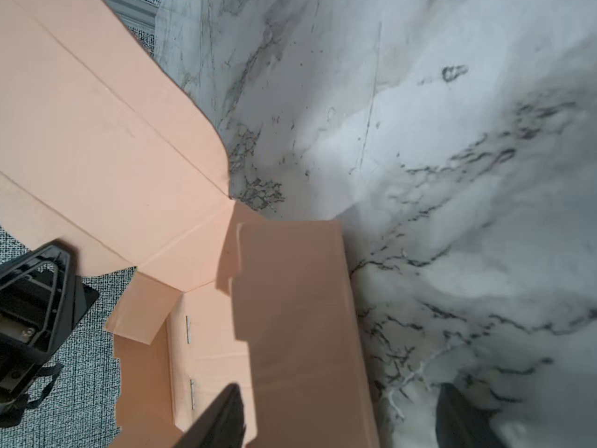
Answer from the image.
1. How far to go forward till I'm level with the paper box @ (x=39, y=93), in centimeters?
Approx. 6.9 centimeters
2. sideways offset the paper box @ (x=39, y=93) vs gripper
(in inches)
Left 4.8 inches
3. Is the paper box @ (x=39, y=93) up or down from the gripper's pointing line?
Up
